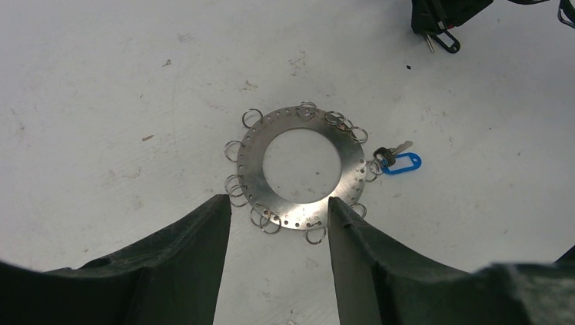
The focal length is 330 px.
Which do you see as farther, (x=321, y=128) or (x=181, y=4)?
(x=181, y=4)

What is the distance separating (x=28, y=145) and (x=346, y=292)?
0.372 m

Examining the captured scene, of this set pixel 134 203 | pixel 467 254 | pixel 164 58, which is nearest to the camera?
pixel 134 203

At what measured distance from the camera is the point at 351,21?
0.430 meters

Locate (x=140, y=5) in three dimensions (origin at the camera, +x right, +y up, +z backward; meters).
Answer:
(-0.177, 0.188, -0.398)

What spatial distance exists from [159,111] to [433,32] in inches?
12.89

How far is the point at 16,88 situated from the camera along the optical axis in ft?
1.149

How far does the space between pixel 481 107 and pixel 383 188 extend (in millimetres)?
175

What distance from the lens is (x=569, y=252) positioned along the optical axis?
0.373 meters

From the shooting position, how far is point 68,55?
0.368 meters

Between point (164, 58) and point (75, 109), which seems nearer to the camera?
point (75, 109)

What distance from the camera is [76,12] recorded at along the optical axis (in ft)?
1.262

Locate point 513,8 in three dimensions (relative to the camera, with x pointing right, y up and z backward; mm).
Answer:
(325, 221, -472)

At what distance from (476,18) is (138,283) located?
540 mm

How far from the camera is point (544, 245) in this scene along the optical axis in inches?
14.67

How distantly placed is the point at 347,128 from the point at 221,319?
0.776 feet

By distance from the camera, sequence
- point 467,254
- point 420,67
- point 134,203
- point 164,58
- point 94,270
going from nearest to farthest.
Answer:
point 94,270
point 134,203
point 467,254
point 164,58
point 420,67

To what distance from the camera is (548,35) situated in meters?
0.465

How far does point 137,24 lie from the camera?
1.280 ft

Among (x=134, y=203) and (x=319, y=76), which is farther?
(x=319, y=76)

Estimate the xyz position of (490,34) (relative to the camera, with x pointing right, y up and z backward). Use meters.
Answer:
(0.280, 0.176, -0.453)

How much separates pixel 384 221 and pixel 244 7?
12.15 inches

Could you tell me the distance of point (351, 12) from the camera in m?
0.434
